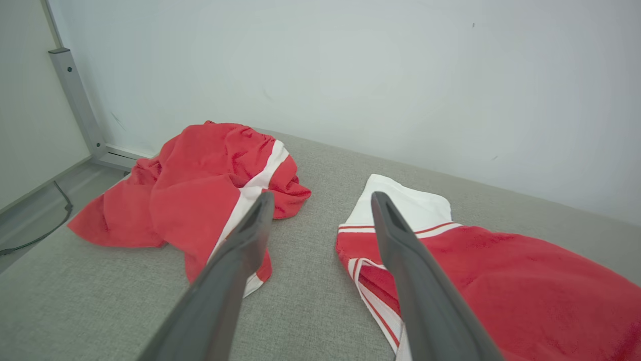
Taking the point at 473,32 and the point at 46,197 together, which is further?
the point at 46,197

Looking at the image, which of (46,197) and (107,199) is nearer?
(107,199)

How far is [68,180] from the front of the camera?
648 millimetres

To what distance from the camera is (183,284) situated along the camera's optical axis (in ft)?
0.674

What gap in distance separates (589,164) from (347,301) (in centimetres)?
67.6

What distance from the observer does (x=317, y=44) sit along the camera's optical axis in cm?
48.2

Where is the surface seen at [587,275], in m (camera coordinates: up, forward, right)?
(-0.093, 0.228, 0.260)

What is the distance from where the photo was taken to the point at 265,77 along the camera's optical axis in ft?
1.755

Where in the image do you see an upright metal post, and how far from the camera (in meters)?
(78, 99), 0.576 meters

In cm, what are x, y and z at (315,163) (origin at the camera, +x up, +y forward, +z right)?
(2.6, 37.4, -0.7)

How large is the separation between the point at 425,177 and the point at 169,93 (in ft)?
2.011

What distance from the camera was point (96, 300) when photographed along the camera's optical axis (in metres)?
0.189

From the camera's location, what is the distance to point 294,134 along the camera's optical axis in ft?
1.974

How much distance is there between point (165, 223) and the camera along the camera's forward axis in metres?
0.207

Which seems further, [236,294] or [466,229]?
[466,229]

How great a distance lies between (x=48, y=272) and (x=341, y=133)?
0.513 metres

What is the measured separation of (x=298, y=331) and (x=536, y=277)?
224mm

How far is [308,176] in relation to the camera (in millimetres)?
339
